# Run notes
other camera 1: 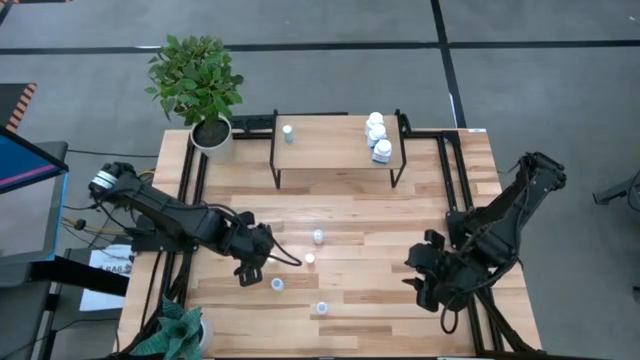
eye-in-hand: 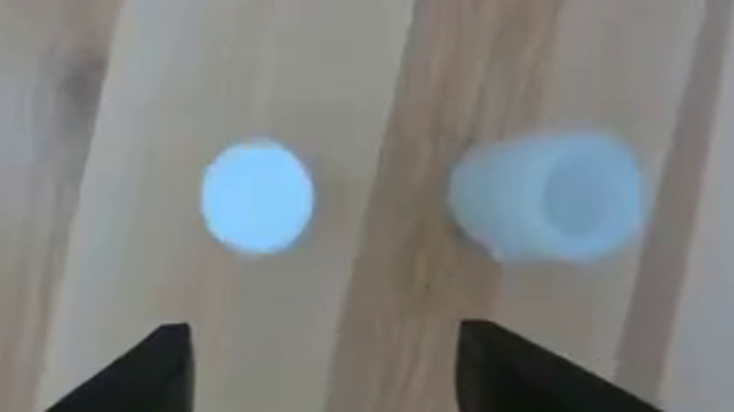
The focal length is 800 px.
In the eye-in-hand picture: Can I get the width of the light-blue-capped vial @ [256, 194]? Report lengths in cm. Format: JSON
{"answer_cm": 3}
